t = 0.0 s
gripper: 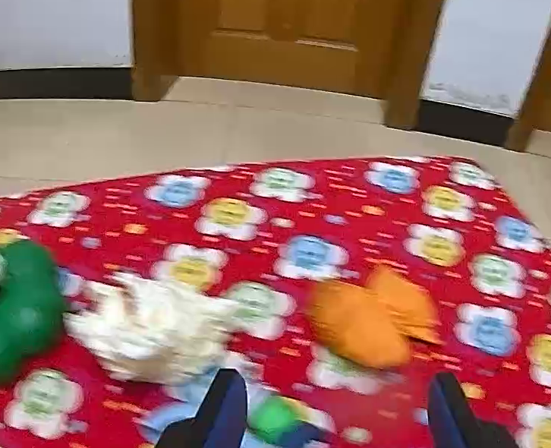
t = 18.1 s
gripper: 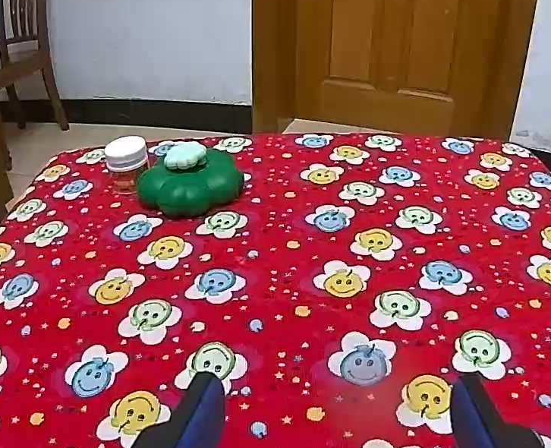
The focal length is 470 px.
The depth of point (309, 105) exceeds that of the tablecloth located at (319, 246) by 1.60 metres.
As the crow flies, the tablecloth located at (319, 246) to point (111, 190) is 0.22 metres.
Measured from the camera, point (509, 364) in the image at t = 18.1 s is 0.24 metres away.
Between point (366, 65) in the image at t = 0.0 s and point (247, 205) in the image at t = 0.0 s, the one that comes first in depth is point (247, 205) in the image at t = 0.0 s.
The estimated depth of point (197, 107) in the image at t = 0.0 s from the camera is 1.58 metres.
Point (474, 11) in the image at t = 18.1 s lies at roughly 1.50 metres from the camera.
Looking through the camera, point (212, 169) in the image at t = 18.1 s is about 0.41 metres away.
